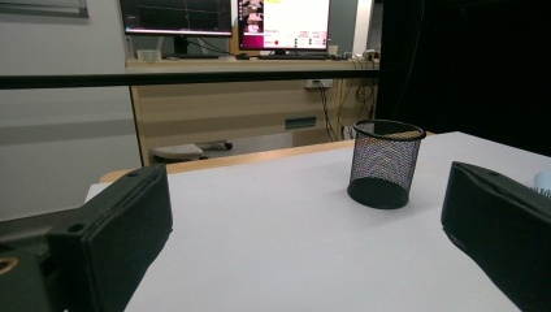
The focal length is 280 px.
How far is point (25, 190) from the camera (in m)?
1.24
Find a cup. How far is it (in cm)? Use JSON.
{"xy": [387, 143], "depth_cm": 33.0}
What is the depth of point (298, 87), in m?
1.62
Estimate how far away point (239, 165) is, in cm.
49.0
